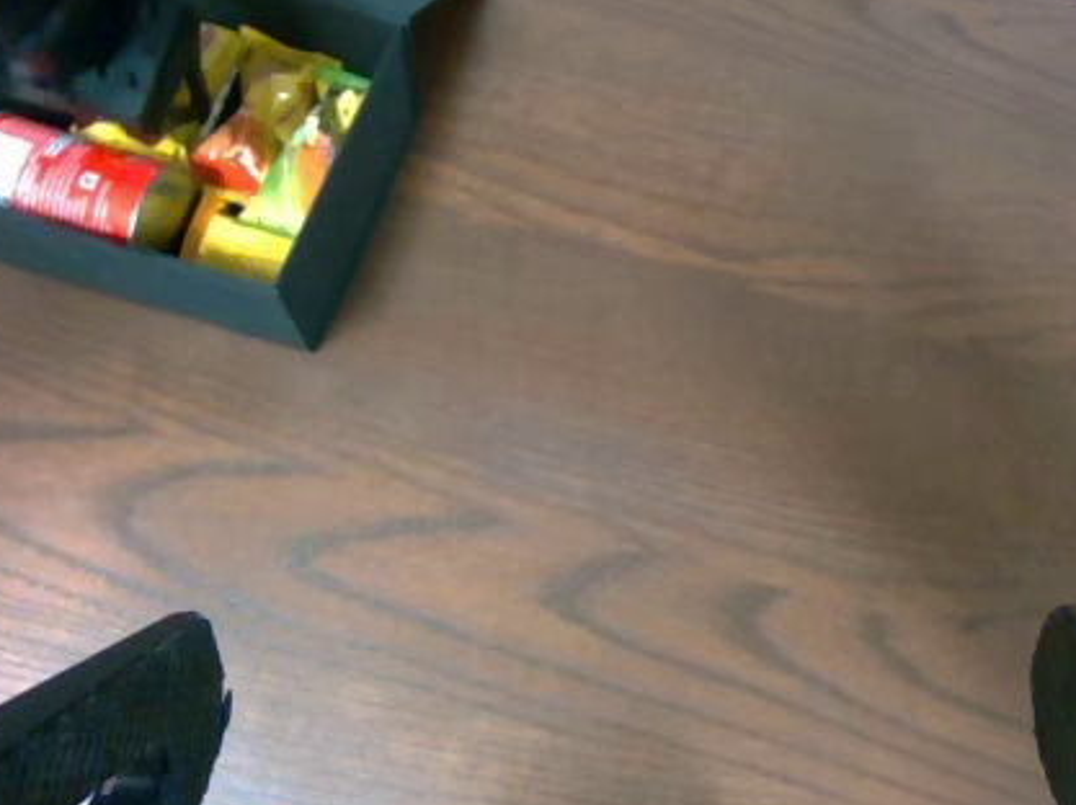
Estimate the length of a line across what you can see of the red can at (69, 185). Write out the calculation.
True span: about 4.3 cm
Endpoints: (59, 219), (83, 140)
Span in the image = sqrt((83 - 59)^2 + (219 - 140)^2) = 83 px
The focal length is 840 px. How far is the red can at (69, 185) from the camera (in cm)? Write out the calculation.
Distance from the camera = focal length * true span / span in the image = 840 * 4.3 / 83 = 43.5 cm
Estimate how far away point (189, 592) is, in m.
0.420
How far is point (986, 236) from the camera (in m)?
0.567
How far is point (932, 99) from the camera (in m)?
0.609
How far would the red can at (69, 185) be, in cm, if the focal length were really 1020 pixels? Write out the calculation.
Distance from the camera = focal length * true span / span in the image = 1020 * 4.3 / 83 = 52.8 cm
